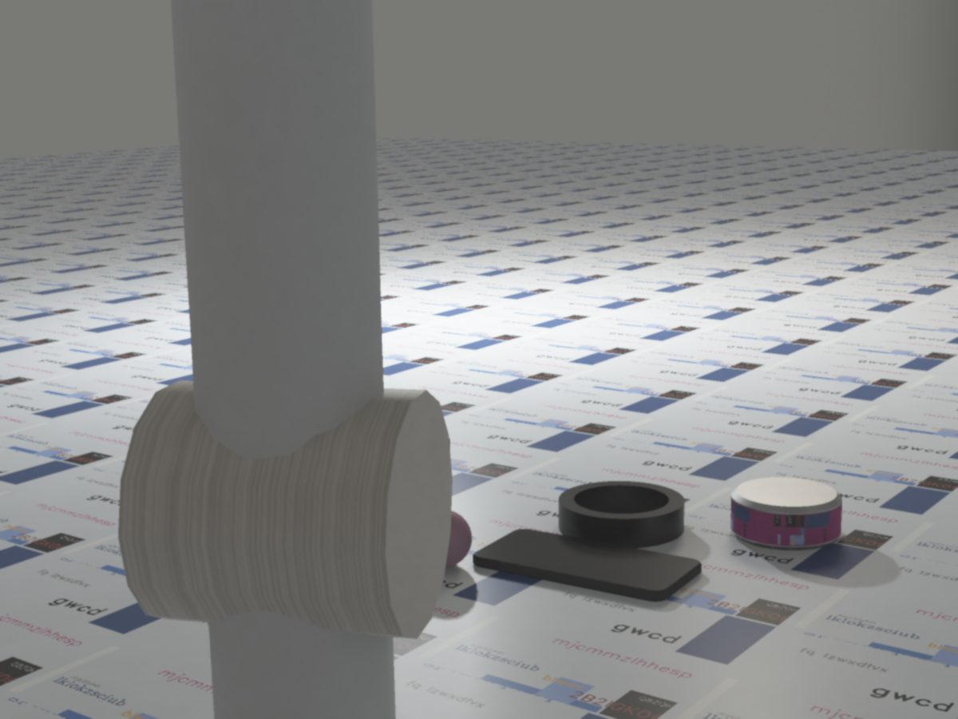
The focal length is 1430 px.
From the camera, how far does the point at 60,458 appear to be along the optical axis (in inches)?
54.29

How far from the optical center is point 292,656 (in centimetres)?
61.8

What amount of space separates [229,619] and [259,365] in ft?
0.381

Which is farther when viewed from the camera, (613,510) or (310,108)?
(613,510)

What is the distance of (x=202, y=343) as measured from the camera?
60.5 cm

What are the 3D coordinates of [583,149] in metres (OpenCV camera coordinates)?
(0.422, -0.849, 5.795)

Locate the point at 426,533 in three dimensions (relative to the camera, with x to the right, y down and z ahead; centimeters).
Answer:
(-2.3, 7.8, 64.2)

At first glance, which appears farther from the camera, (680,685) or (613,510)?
(613,510)

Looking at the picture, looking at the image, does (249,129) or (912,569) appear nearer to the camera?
(249,129)

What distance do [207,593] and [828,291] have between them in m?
1.788

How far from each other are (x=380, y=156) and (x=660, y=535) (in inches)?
181.12

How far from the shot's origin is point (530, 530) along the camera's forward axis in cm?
111.9

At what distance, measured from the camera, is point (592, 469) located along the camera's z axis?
1310 millimetres

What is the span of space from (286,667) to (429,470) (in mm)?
106

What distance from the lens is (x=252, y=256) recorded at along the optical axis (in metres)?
0.583

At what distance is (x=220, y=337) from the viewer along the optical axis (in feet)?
1.956

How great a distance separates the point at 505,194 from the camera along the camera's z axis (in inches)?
155.80
